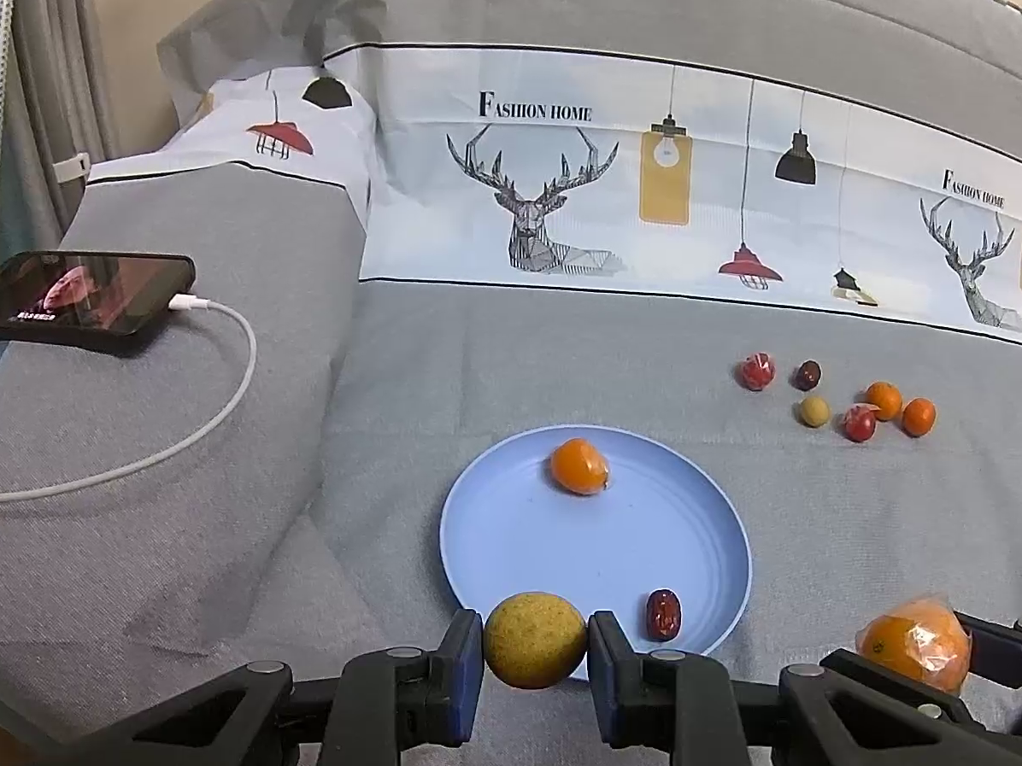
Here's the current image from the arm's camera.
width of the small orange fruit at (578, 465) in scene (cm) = 4.2
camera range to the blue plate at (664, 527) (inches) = 17.1
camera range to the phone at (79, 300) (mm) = 279
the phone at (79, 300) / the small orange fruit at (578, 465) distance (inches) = 13.2
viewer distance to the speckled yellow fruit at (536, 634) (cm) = 13.4
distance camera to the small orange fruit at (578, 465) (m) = 0.432
